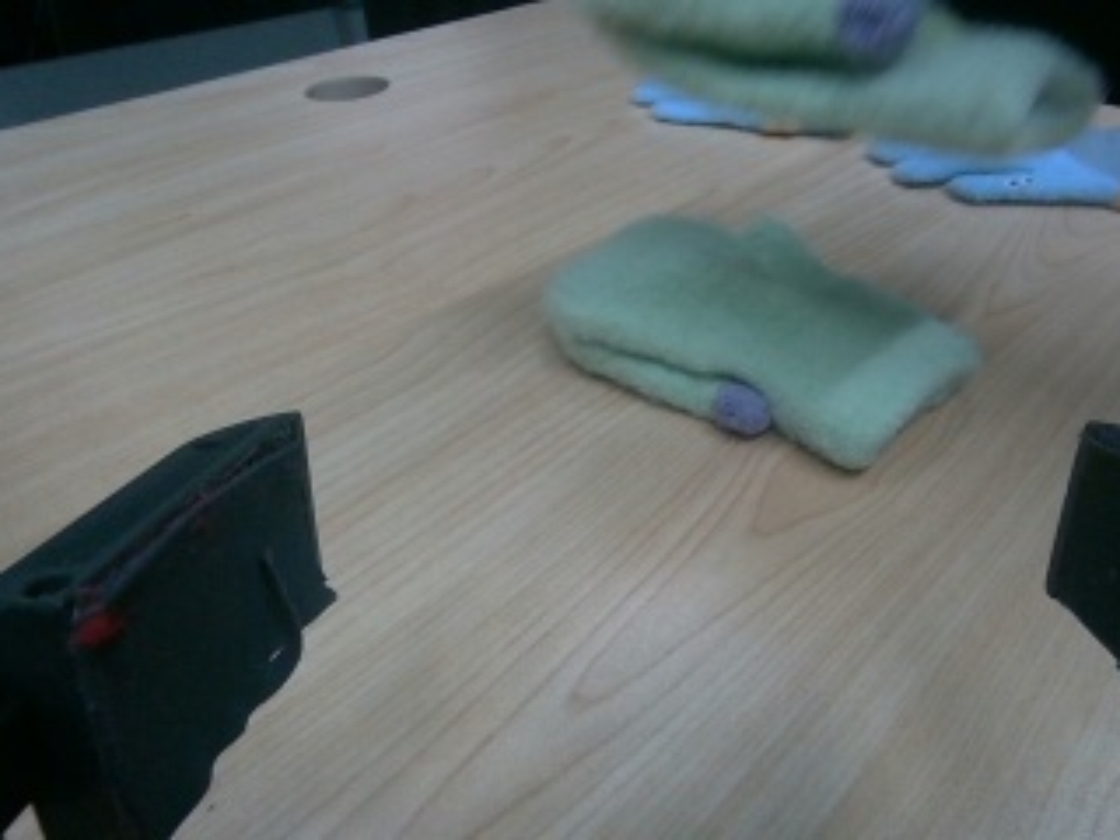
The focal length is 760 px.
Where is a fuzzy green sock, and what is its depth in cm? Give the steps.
Position in the image: (701, 313)
Opposite edges: (587, 254), (926, 405)
Size in pixels = √((926 − 587)² + (405 − 254)²) = 371 px
Physical size ≈ 10.5 cm
Distance = focal length × physical size ÷ size in pixels = 760 × 10.5 ÷ 371 = 21.5 cm
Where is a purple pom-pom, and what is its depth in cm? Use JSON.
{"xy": [740, 411], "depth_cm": 19.8}
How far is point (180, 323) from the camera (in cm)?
25.4
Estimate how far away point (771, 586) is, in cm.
16.5
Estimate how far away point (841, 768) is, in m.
0.13
